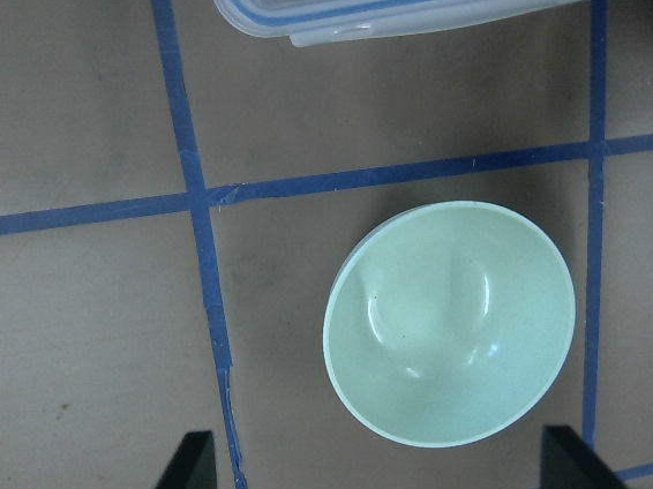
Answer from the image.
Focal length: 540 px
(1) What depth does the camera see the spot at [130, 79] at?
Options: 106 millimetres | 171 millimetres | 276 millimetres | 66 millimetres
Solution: 276 millimetres
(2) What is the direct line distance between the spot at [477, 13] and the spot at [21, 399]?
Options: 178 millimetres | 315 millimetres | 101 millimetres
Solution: 315 millimetres
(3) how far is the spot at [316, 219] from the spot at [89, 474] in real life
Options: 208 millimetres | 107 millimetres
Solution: 208 millimetres
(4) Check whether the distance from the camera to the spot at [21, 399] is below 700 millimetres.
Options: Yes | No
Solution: Yes
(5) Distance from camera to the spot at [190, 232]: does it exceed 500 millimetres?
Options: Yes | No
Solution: No
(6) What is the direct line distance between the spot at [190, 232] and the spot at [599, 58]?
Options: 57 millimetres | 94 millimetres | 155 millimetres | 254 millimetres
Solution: 254 millimetres
